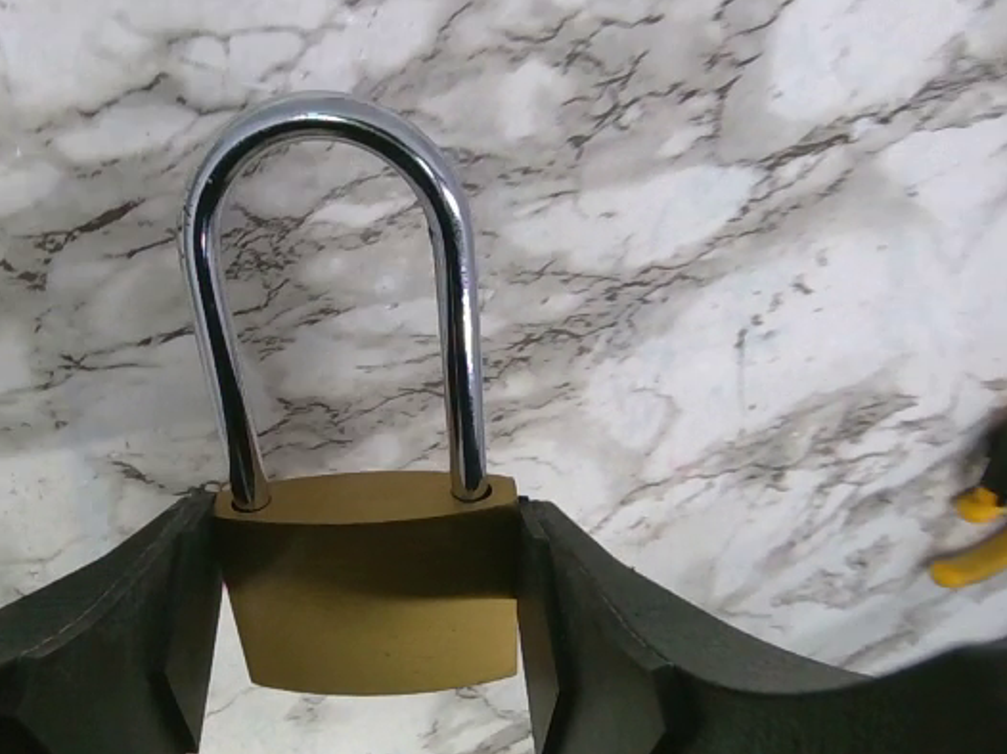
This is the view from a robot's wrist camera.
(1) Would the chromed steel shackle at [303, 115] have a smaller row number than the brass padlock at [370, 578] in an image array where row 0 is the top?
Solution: yes
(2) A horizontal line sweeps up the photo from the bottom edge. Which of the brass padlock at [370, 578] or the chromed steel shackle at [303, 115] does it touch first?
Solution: the brass padlock
